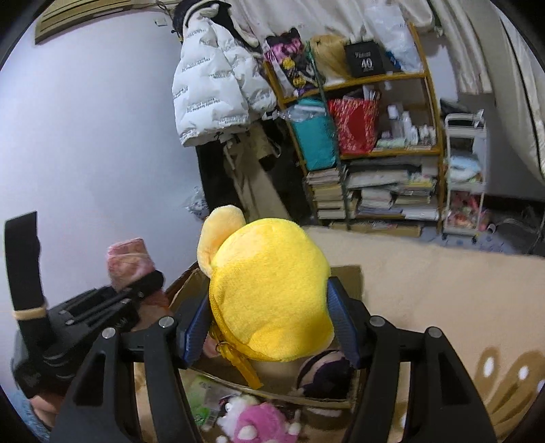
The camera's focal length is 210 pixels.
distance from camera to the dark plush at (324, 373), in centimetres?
14.3 centimetres.
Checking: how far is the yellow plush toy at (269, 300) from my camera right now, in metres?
0.098 metres.
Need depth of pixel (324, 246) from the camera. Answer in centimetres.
44.1 centimetres.
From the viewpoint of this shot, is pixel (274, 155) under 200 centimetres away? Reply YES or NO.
YES.
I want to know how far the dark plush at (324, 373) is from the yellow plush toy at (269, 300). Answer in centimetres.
11.0 centimetres.
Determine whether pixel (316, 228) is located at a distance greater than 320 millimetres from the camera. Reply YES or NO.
YES.
